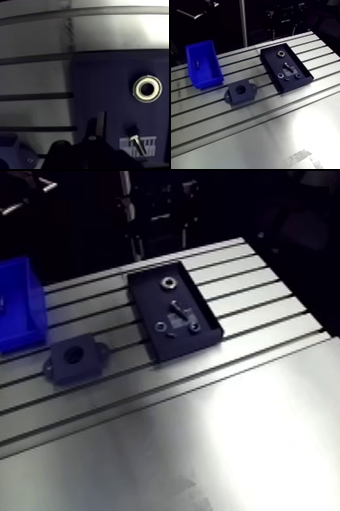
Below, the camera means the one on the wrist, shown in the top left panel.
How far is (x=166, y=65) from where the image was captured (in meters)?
0.24

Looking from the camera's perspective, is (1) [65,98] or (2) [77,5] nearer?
(2) [77,5]

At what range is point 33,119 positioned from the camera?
0.947ft

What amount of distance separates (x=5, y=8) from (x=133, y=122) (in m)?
0.21

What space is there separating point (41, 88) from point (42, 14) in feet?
0.30

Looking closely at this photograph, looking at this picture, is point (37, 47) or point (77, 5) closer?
point (77, 5)

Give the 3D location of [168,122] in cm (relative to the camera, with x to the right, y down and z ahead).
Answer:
(10.9, 4.9, 26.5)

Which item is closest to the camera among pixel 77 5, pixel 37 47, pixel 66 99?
pixel 77 5

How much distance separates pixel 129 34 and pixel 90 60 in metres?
0.05

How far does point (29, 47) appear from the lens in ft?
0.82

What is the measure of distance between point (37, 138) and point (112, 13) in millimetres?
197

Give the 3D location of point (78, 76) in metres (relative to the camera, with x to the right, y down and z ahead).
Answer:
(-0.007, -0.010, 0.253)

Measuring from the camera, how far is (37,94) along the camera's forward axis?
0.28 meters

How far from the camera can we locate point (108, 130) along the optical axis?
10.91 inches

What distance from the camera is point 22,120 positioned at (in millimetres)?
291

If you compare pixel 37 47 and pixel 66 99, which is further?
pixel 66 99

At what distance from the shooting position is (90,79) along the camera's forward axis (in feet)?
0.83

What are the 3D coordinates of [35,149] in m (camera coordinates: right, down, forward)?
(-0.075, 0.096, 0.310)

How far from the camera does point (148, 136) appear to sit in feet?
0.90

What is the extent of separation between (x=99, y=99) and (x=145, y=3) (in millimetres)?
125

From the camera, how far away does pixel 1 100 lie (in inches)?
11.23

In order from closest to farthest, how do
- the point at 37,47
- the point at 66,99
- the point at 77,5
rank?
the point at 77,5
the point at 37,47
the point at 66,99

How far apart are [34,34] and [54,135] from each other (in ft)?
0.46
